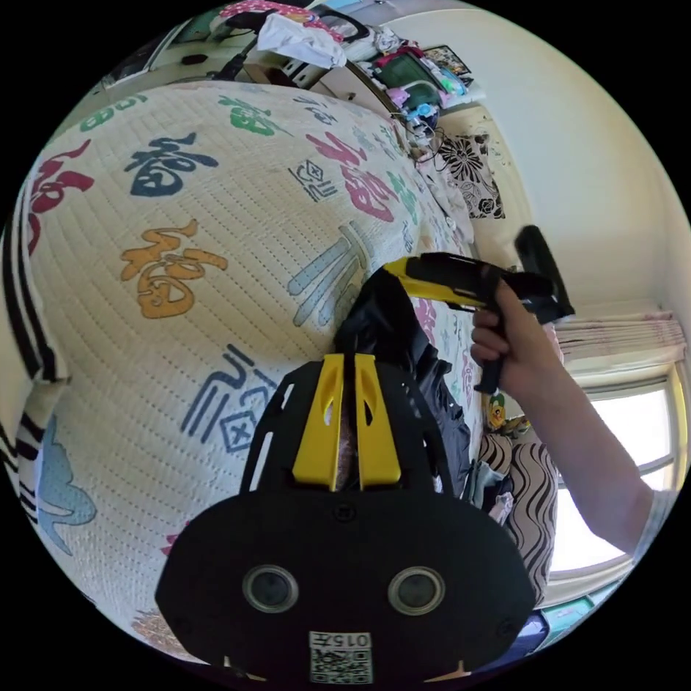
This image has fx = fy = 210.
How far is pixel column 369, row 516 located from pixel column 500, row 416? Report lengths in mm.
Best guess: 1104 millimeters.
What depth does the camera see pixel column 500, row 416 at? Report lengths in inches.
I'd estimate 31.3 inches.
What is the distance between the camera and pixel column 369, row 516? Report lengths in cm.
Close to 4.3 centimeters.
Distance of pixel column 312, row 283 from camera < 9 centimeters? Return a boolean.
False
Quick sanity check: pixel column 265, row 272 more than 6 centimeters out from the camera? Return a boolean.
True
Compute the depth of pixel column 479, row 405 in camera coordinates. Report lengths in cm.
Looks like 80.1 centimeters.
